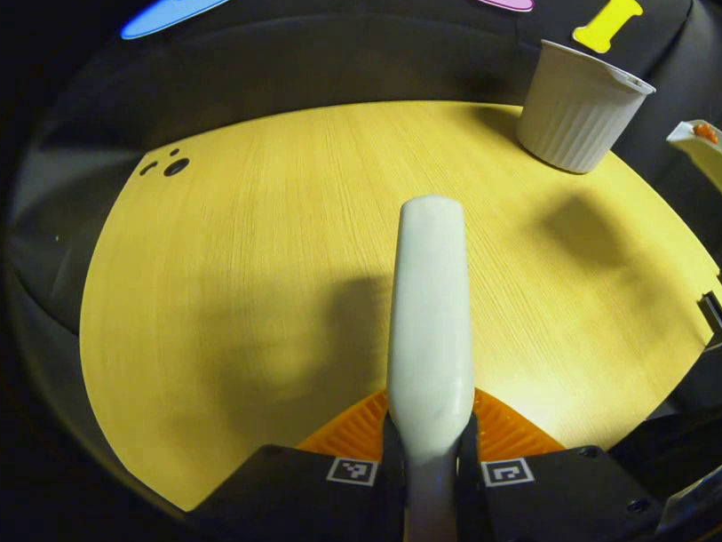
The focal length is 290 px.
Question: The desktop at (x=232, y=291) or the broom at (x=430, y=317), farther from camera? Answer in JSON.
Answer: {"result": "desktop"}

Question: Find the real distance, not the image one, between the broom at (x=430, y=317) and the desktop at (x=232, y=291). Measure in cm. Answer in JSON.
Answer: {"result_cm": 22.8}

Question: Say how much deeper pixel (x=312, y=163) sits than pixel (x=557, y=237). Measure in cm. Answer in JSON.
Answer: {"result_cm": 9.0}

